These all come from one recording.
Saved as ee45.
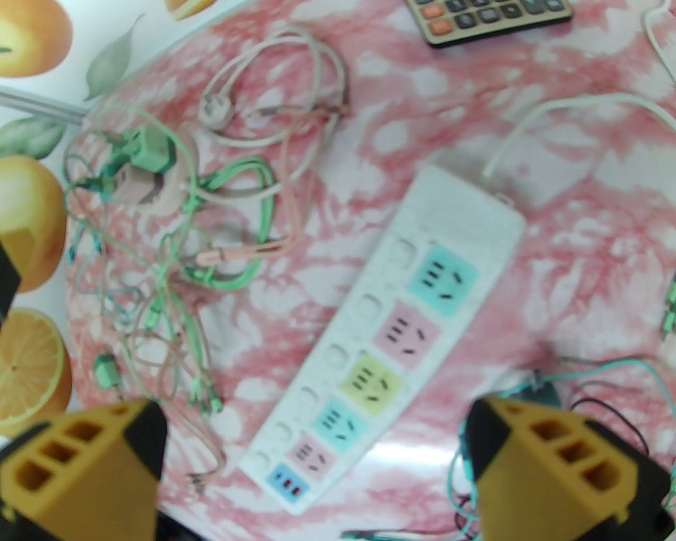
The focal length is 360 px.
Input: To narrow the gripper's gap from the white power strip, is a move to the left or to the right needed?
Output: Right.
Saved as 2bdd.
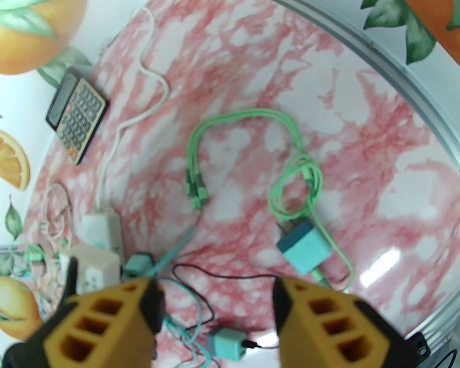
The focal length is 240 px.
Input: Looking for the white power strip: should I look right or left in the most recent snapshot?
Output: Left.
